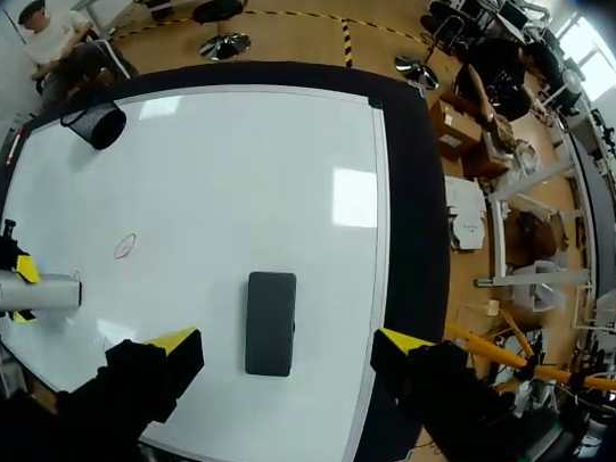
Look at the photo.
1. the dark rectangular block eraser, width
4.7 cm
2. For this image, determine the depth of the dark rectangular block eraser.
23.9 cm
